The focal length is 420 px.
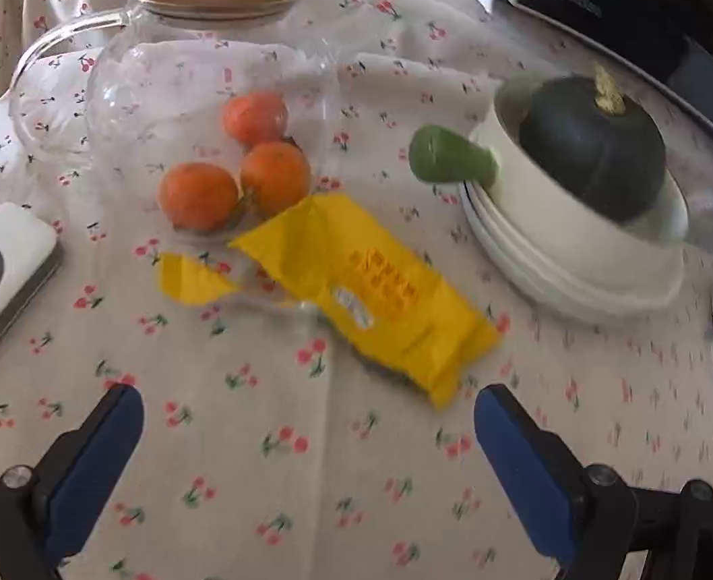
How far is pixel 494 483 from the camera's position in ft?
0.562

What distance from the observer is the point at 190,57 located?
152 mm

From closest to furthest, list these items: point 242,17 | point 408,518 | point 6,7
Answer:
point 242,17 → point 408,518 → point 6,7

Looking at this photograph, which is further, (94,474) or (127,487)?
(127,487)

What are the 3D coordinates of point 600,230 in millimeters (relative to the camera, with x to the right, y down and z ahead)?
(120, -27, 177)

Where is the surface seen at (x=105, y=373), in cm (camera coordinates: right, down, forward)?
(-10.5, 3.7, 15.0)

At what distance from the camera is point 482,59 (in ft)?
0.842

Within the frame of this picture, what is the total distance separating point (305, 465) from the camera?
0.514 feet

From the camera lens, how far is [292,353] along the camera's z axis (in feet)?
0.592

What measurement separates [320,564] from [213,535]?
1.68 inches

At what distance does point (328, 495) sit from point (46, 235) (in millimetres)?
178

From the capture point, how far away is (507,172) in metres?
0.201

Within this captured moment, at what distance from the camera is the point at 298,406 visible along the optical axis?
0.169 metres

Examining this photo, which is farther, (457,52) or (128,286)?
(457,52)

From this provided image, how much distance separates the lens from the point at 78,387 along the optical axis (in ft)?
0.471

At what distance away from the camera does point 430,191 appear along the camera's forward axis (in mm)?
253

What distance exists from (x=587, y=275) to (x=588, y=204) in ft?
0.125

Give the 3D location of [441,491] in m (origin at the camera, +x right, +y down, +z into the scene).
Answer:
(0.039, 0.088, 0.164)

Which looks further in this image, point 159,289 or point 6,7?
point 6,7

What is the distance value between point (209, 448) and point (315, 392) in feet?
0.168

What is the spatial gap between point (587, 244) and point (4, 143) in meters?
0.356

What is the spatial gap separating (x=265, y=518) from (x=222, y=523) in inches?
0.67

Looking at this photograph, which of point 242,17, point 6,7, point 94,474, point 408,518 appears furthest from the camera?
point 6,7
